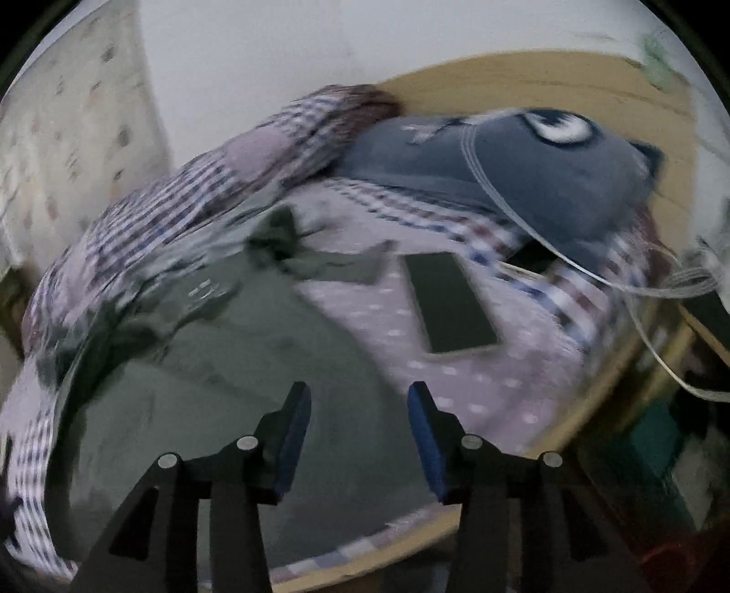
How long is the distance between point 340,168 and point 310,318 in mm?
845

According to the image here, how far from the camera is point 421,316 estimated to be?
275mm

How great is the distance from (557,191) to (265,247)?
17.04 inches

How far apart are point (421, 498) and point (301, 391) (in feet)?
0.40

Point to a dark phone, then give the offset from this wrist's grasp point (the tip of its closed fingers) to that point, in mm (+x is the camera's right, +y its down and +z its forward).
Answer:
(449,301), offset (92, -52, 155)

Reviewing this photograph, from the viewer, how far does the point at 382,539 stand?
143 mm

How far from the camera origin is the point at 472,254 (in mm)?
349

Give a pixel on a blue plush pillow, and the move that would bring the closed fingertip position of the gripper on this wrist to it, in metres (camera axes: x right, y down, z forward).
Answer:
[524, 182], offset (0.220, -0.218, 0.170)

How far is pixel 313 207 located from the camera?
658 millimetres

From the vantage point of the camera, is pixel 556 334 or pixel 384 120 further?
pixel 384 120

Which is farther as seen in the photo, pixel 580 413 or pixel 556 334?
pixel 556 334

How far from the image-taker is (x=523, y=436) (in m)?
0.19

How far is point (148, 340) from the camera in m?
0.36

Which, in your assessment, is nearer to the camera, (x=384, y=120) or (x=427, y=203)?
(x=427, y=203)

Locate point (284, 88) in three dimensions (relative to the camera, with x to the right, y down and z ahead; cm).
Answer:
(-36.8, -111.8, 99.9)

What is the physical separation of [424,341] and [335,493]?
0.15 metres

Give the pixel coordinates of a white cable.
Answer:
(521, 221)

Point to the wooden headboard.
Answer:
(593, 87)

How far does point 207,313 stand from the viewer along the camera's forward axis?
0.37m

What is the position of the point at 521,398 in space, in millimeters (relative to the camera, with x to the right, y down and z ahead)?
(139, 70, 207)

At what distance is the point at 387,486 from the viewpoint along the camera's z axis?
0.17 metres
